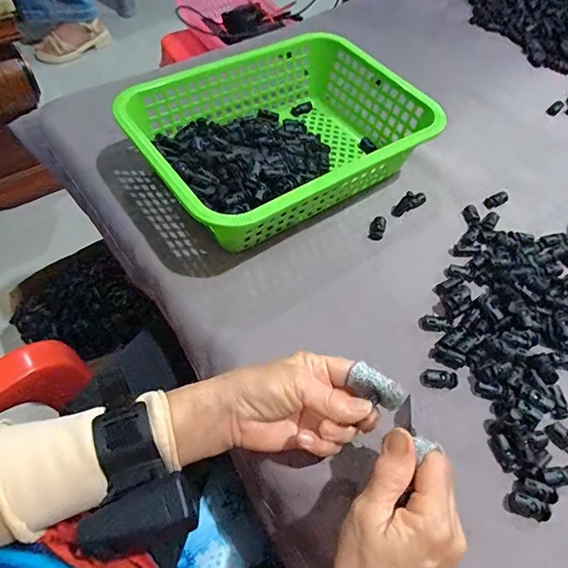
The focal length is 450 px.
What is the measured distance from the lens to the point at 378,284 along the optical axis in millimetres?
441

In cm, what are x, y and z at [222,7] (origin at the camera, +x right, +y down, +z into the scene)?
(-16.1, -71.9, 116.7)

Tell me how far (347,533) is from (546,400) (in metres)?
0.209

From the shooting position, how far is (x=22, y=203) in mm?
1149

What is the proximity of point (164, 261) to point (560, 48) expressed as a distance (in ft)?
2.273

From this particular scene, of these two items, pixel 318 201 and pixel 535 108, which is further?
pixel 535 108

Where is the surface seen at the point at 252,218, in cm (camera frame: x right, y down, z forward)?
(-2.6, -5.5, 37.7)

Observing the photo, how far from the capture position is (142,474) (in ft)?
0.949

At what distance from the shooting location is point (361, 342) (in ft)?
1.357

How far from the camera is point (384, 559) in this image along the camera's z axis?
25.8cm

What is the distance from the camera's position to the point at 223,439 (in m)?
0.314

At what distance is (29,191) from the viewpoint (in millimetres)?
1131

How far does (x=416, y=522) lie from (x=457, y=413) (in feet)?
0.446

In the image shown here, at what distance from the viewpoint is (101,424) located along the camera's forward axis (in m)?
0.299

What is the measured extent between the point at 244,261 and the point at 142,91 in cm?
20.4

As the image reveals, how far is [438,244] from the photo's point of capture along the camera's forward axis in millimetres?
473

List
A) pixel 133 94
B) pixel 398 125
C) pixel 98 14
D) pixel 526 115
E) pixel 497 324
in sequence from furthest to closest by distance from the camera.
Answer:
pixel 98 14
pixel 526 115
pixel 398 125
pixel 133 94
pixel 497 324

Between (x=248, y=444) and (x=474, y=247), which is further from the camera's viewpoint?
(x=474, y=247)

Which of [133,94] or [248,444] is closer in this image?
[248,444]

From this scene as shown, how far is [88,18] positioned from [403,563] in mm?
1768

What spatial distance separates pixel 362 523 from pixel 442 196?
369mm

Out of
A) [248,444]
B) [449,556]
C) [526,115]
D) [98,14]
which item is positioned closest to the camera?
[449,556]

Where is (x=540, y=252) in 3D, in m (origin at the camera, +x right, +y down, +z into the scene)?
(0.270, -0.033, 0.471)
